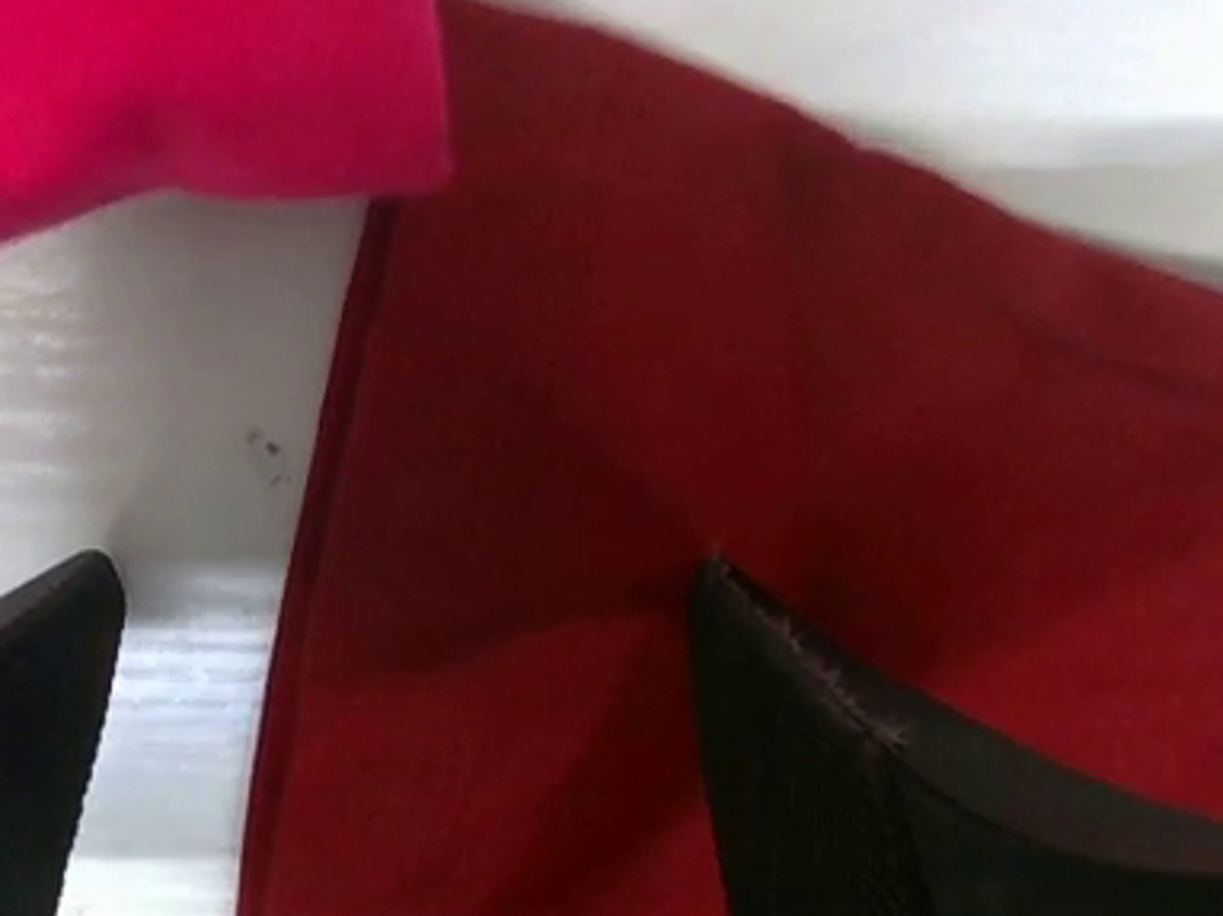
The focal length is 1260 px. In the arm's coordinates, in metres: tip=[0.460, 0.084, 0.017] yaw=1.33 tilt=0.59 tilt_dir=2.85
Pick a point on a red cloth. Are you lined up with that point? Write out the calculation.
Red cloth: at (1122, 505)
Going straight down, the gripper lands at: (393, 571)
Gap right in the image ≈ 0.087 m
Gap up in the image ≈ 0.008 m
Image right, in the arm's axes = (cos(yaw), sin(yaw)) = (cos(1.33), sin(1.33)) = (0.238, 0.971)
Image up, in the arm's axes = (-sin(yaw), cos(yaw)) = (-0.971, 0.238)
Move = gap right * image right + gap up * image up = 0.087 * (0.238, 0.971) + 0.008 * (-0.971, 0.238) = (0.013, 0.086) m
Goal = tip + move = (0.460, 0.084) + (0.013, 0.086) = (0.473, 0.170) m
Distance to move = sqrt(0.013^2 + 0.086^2) = 0.087 m
Lined up (within 0.02 m)? 0.087 >= 0.02, so no
